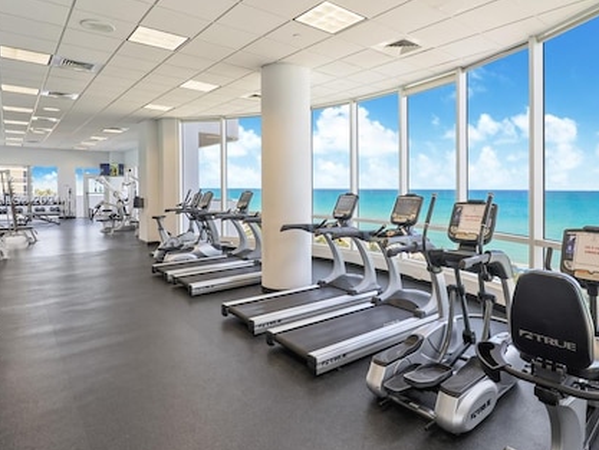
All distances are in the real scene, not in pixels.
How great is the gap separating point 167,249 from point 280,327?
459 centimetres

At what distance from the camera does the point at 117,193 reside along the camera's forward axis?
13.0 meters

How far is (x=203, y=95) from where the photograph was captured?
7.24m

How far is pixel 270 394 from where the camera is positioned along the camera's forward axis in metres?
2.99

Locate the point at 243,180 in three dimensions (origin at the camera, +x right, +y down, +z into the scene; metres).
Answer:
(-1.38, -1.16, 9.98)

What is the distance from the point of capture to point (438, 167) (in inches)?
253

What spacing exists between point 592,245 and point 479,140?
3476mm

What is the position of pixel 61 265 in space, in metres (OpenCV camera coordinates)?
(-4.58, 0.75, 8.10)

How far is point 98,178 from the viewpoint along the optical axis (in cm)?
1377

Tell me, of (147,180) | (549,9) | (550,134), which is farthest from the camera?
(147,180)

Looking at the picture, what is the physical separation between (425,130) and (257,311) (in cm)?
551

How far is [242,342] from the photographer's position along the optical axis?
398 centimetres

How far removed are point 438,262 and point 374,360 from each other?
894mm

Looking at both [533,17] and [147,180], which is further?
[147,180]

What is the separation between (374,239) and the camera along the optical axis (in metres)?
4.25

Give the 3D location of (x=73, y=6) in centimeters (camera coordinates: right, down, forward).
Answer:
(-208, -204, 371)

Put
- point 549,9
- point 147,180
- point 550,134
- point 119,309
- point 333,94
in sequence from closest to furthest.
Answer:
point 549,9 < point 550,134 < point 119,309 < point 333,94 < point 147,180

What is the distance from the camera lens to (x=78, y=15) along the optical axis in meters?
3.89

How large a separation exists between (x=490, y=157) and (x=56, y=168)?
63.2ft

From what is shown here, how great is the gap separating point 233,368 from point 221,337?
2.49 feet

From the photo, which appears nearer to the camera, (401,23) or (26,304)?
(401,23)

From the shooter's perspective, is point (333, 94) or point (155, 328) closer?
point (155, 328)

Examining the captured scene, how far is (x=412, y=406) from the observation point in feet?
8.58
